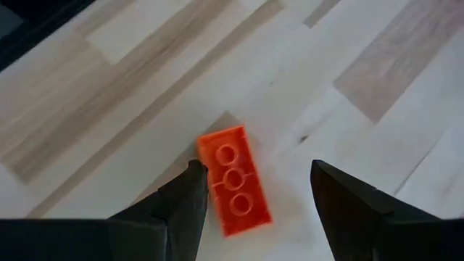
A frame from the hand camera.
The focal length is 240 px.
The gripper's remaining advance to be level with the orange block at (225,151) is 4.2 cm.
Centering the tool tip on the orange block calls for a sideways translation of 1.8 cm left.
